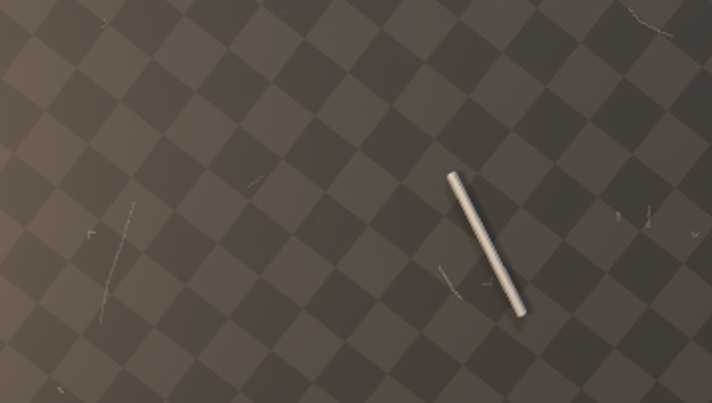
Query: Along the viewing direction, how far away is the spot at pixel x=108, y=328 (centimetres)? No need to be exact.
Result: 35
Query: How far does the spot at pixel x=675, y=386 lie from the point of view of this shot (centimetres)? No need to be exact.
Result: 34
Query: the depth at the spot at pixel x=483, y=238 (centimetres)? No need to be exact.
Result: 34
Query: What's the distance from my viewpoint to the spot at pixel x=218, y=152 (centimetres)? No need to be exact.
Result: 34
